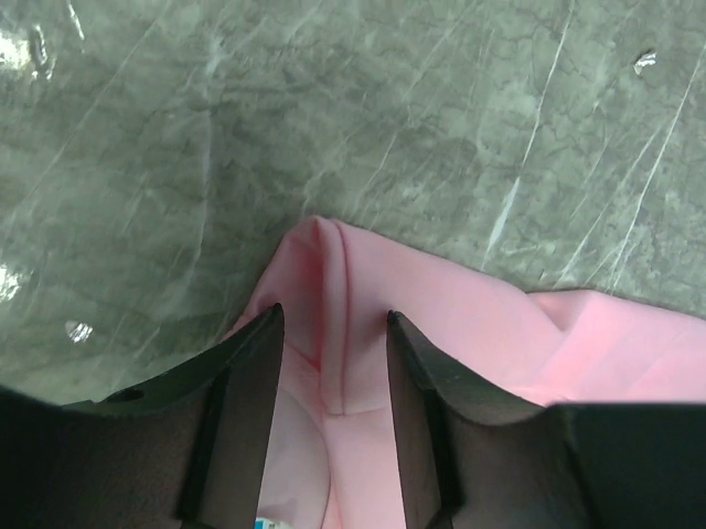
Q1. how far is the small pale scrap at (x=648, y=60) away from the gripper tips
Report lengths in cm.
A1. About 19.1 cm.

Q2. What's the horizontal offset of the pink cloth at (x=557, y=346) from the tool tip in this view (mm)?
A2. Right: 114 mm.

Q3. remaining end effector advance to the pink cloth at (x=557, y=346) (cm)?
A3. About 3.2 cm.

